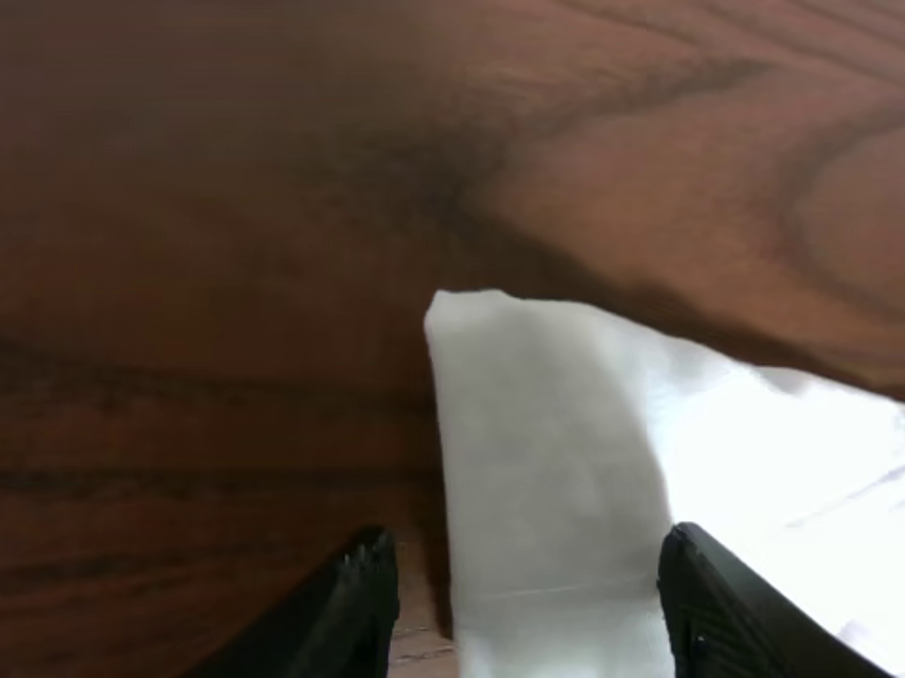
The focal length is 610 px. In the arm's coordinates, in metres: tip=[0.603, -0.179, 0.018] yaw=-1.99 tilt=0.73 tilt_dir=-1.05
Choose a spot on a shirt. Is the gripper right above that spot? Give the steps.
Shirt: at (545, 434)
Spot straight below the gripper: (472, 532)
Gap right in the picture ≈ 0.015 m
Gap up in the picture ≈ 0.019 m
Picture right, in the arm's axes = (cos(yaw), sin(yaw)) = (cos(-1.99), sin(-1.99)) = (-0.407, -0.913)
Picture up, in the arm's axes = (-sin(yaw), cos(yaw)) = (0.913, -0.407)
Move = gap right × picture right + gap up × picture up = 0.015 × (-0.407, -0.913) + 0.019 × (0.913, -0.407) = (0.011, -0.021) m
Target = tip + move = (0.603, -0.179) + (0.011, -0.021) = (0.614, -0.200) m
Length of the move = √(0.011² + (-0.021)²) = 0.024 m
Lined up (within 0.02 m)? 0.024 ≥ 0.02, so no
